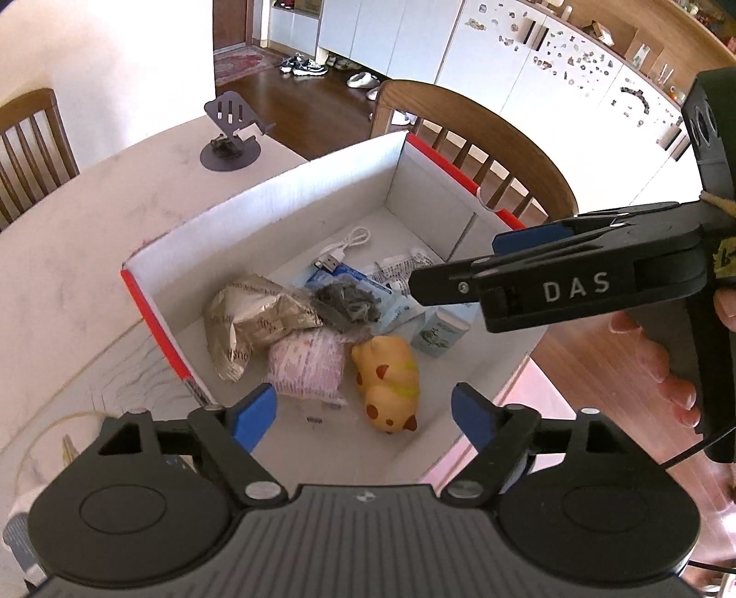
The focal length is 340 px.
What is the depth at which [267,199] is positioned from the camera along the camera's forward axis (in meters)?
0.24

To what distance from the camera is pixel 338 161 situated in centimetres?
27.2

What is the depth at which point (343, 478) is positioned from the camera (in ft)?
0.79

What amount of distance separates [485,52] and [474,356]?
1.70 meters

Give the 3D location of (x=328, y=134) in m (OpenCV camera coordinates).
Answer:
(-0.192, -0.909, 1.665)

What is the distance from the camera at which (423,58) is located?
153.4 centimetres

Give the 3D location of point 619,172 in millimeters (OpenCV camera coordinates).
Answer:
(1212, -632, 1213)

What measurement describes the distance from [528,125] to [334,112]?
108.2 centimetres

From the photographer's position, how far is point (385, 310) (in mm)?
290

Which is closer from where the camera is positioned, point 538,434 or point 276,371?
point 538,434

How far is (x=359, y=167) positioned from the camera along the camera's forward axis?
0.30 m

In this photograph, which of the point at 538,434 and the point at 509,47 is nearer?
the point at 538,434

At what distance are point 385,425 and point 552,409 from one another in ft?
0.63

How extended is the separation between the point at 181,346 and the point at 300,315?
0.373 feet

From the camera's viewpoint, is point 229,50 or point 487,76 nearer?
point 487,76

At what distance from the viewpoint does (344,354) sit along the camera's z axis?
251 millimetres

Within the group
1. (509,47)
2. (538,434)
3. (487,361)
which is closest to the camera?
(538,434)

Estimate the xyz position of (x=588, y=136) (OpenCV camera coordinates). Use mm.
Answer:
(1051, -795, 1225)

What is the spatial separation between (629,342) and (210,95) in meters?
2.18

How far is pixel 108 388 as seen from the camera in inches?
9.24

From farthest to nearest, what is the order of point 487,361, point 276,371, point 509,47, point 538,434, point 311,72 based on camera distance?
point 311,72 > point 509,47 > point 487,361 > point 276,371 > point 538,434

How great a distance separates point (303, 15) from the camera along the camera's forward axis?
1762 mm

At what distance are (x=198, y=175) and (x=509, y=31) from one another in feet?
5.33
